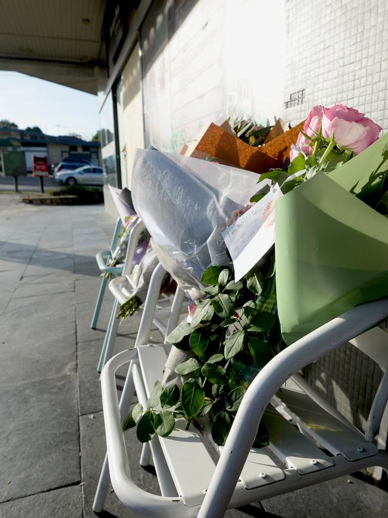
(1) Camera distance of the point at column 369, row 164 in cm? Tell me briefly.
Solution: Close to 82.8 cm.
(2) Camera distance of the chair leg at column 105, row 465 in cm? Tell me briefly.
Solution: Close to 132.9 cm.
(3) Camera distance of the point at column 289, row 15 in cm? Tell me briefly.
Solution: Close to 156.9 cm.
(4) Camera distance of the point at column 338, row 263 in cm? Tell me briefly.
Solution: Close to 79.1 cm.
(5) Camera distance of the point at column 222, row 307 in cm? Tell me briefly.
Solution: Close to 95.3 cm.
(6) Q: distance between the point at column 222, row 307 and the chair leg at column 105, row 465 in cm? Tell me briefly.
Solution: Best guess: 63.9 cm.
